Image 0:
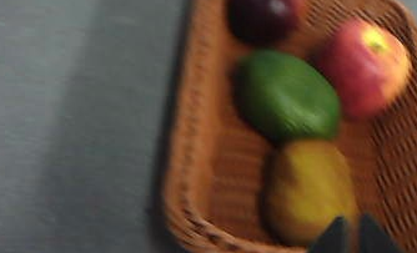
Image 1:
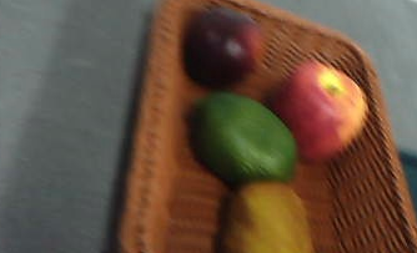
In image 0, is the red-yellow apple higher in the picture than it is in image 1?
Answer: Yes
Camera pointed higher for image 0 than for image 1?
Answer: No
